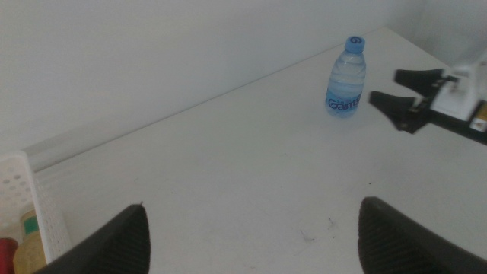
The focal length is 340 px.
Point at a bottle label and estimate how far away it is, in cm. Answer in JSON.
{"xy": [344, 105], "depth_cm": 65.1}
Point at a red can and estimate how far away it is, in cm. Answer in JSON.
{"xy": [9, 246], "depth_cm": 49.6}
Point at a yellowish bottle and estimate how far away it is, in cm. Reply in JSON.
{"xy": [29, 258], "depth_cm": 46.7}
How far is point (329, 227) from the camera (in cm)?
54.5
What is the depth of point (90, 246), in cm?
8.6
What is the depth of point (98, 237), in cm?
9.1
